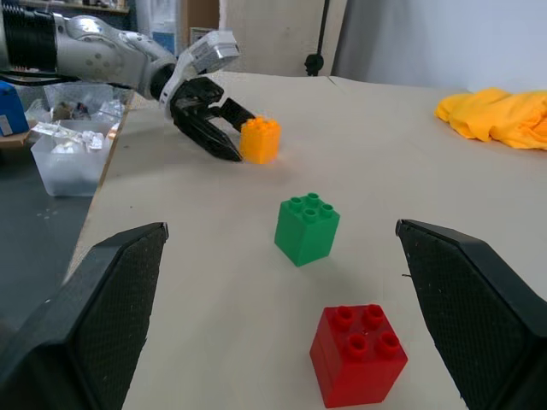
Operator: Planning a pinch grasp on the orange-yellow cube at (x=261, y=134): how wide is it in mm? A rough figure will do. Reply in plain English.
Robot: About 43 mm.
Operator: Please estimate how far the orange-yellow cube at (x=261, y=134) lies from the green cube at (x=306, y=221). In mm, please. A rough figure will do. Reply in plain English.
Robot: About 156 mm apart.
